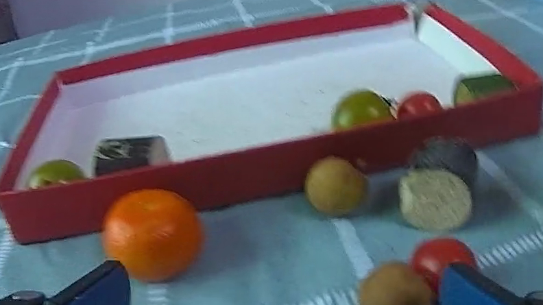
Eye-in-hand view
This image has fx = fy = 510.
To move the green fruit at x=55, y=171 toward the frame edge it is already nearest, should the wrist yaw right or left?
Answer: Right
If the photo were rotated 90 degrees counterclockwise, would the red tomato at x=432, y=254 appear above or below the orange at x=150, y=229?
Answer: Above
If you rotated the image a full 360 degrees, which side of the small brown fruit at x=394, y=295 would the green fruit at x=55, y=171 be on, right or left?
Answer: Left
If you covered the right half of this photo with your hand, would most of the orange at x=150, y=229 still be visible?
Answer: Yes
To keep a napkin apart from the small brown fruit at x=394, y=295, which side of the photo, left or right, should it be placed on?
Answer: Left
